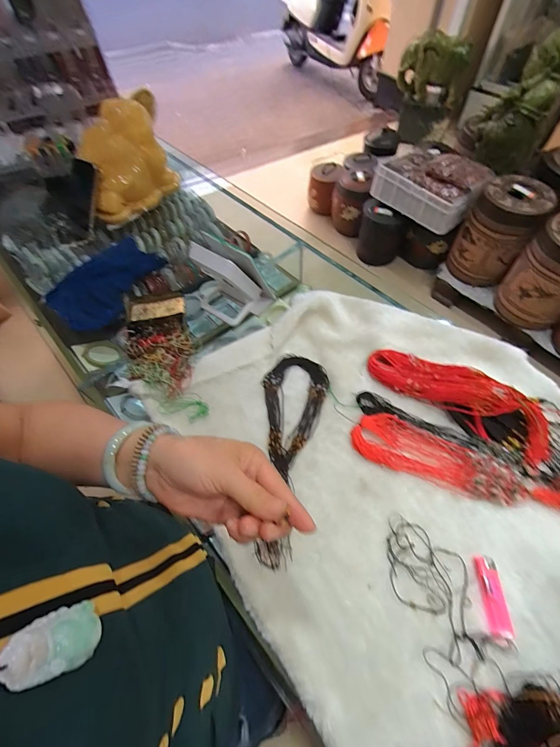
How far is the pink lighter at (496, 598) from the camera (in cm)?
39.5
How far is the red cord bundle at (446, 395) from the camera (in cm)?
50.8
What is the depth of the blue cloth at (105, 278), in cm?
70.1
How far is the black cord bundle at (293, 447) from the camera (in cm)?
50.2
